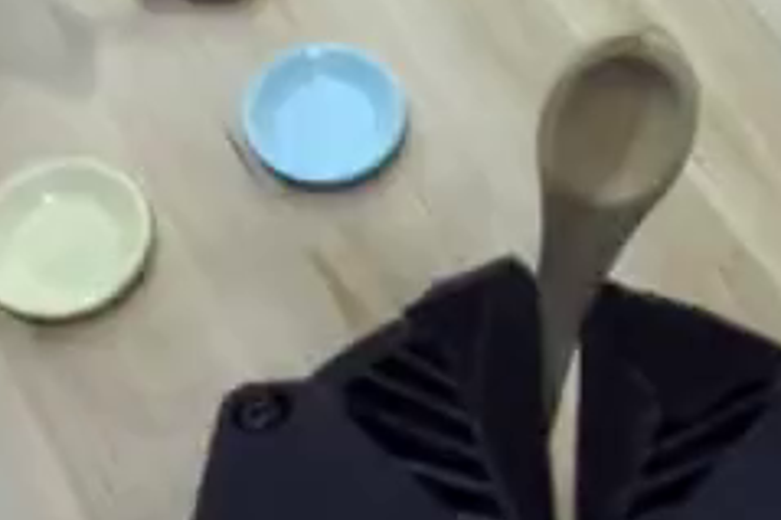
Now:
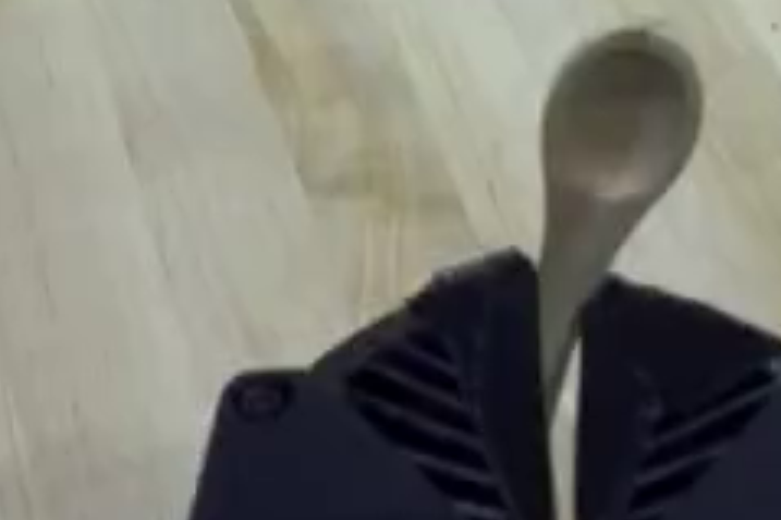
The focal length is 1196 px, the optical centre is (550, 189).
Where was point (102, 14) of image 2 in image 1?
[227, 295]
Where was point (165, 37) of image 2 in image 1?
[272, 301]
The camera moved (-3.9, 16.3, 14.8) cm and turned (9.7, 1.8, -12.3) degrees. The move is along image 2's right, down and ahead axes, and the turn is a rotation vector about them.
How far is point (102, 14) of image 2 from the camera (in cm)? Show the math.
In image 1: (227, 295)
Lens distortion: small
With the camera's turn undone = (227, 295) rotated by (-9.7, -1.8, 12.3) degrees = (140, 426)
Parallax in y = 426 - 14 = 412 px
Pixels from centre = 426 - 189 = 237 px
Depth = (focal length * move down - pixels from centre * move ahead) / parallax = (1196 * 16.3 - 237 * 14.8) / 412 = (19494.8 - 3507.6) / 412 = 15987.2 / 412 = 38.8 cm
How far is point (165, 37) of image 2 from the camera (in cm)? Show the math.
In image 1: (272, 301)
Lens distortion: small
With the camera's turn undone = (272, 301) rotated by (-9.7, -1.8, 12.3) degrees = (184, 442)
Parallax in y = 442 - 37 = 405 px
Pixels from centre = 442 - 189 = 253 px
Depth = (focal length * move down - pixels from centre * move ahead) / parallax = (1196 * 16.3 - 253 * 14.8) / 405 = (19494.8 - 3744.4) / 405 = 15750.4 / 405 = 38.9 cm
